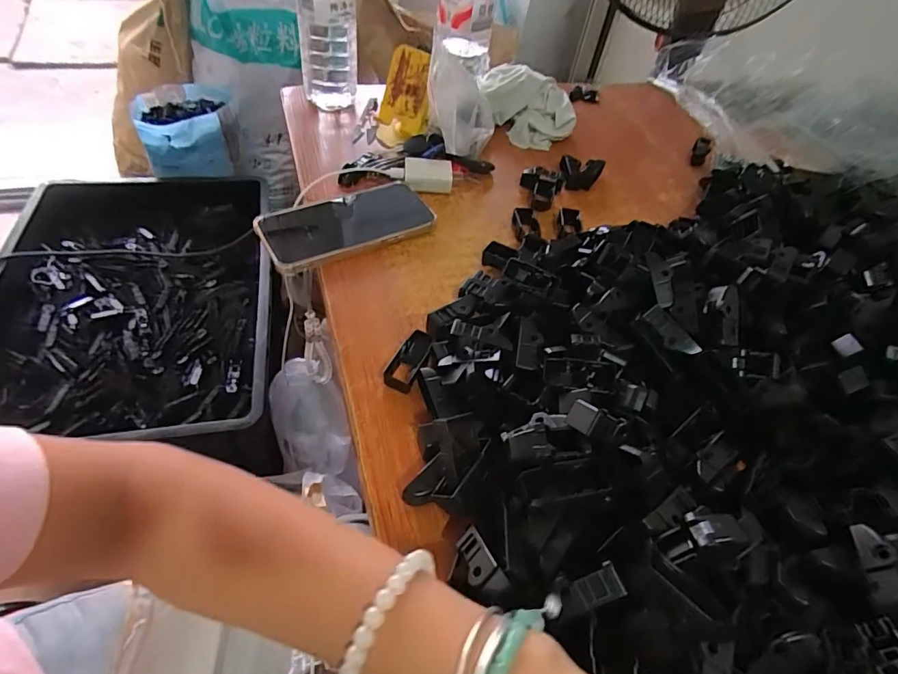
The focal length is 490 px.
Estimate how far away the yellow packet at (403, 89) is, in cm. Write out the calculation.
Opposite edges: (405, 44), (400, 143)
True size: about 11.9 cm
Apparent size = sqrt((405 - 400)^2 + (143 - 44)^2) = 99 px
Depth = focal length * true size / apparent size = 490 * 11.9 / 99 = 58.9 cm
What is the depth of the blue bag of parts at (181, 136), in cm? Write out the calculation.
Opposite edges: (134, 129), (233, 130)
True size: about 20.5 cm
Apparent size = sqrt((233 - 134)^2 + (130 - 129)^2) = 99 px
Depth = focal length * true size / apparent size = 490 * 20.5 / 99 = 101.5 cm
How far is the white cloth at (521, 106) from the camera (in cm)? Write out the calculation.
Opposite edges: (494, 67), (559, 141)
True size: about 13.2 cm
Apparent size = sqrt((559 - 494)^2 + (141 - 67)^2) = 98 px
Depth = focal length * true size / apparent size = 490 * 13.2 / 98 = 66.0 cm
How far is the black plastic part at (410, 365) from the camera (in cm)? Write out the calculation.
Opposite edges: (426, 333), (391, 389)
True size: about 5.2 cm
Apparent size = sqrt((426 - 391)^2 + (389 - 333)^2) = 66 px
Depth = focal length * true size / apparent size = 490 * 5.2 / 66 = 38.6 cm
